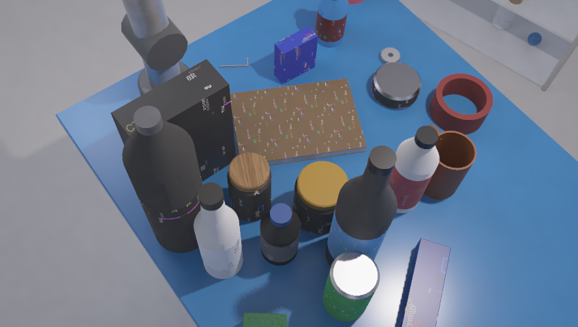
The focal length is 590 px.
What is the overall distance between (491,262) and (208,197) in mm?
475

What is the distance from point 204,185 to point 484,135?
55.1cm

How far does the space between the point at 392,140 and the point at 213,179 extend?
1.028 ft

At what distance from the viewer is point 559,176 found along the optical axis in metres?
0.989

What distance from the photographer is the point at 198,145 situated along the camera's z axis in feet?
2.850

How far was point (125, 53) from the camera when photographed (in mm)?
1846

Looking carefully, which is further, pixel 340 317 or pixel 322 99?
pixel 322 99

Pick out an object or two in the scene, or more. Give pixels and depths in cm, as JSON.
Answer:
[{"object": "bottle", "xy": [364, 208], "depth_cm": 71.1}, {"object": "book", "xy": [298, 122], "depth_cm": 100.6}, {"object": "gear", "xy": [388, 54], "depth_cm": 109.7}]

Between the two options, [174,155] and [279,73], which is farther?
[279,73]

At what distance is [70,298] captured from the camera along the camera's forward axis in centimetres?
146.6

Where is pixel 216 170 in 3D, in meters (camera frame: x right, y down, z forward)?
(-0.119, 0.012, 0.966)

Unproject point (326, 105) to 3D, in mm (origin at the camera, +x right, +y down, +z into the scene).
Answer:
(66, -100, 1024)

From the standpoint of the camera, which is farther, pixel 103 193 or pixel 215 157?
pixel 103 193

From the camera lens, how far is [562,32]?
165.5cm

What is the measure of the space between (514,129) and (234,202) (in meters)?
0.514

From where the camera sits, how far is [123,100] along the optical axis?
1.036 m

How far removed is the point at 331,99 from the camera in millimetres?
1032

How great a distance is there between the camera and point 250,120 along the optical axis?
100.4 cm
